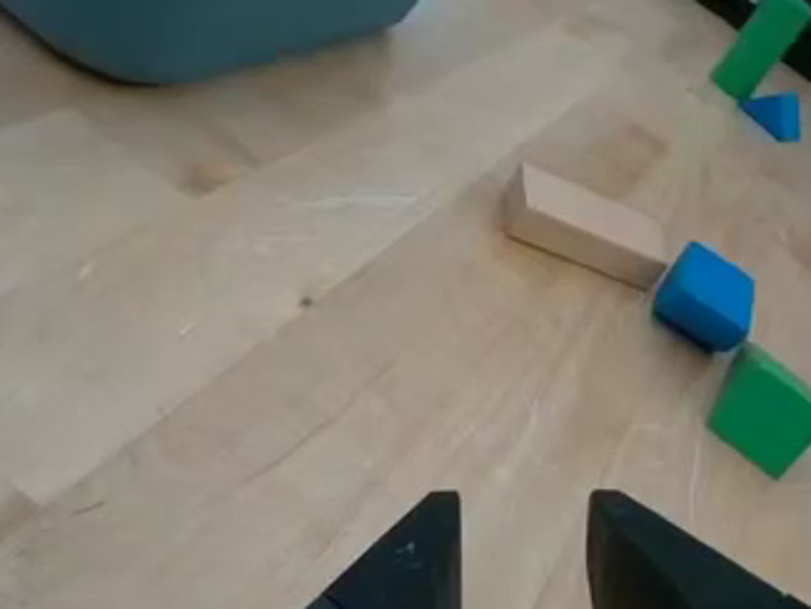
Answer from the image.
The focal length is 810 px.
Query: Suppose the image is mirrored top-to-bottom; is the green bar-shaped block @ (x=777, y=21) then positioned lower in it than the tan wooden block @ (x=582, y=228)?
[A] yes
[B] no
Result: A
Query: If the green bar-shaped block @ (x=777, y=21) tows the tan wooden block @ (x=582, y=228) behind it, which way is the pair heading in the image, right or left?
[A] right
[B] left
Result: A
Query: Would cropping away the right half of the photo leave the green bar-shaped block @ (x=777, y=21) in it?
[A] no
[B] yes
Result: A
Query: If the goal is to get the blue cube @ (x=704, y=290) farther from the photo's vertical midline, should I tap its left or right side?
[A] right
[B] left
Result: B
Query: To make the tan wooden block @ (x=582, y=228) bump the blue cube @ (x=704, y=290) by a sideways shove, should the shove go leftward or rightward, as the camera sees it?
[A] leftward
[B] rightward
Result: B
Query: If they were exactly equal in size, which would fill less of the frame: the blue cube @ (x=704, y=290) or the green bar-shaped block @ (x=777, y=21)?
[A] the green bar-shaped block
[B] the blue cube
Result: A
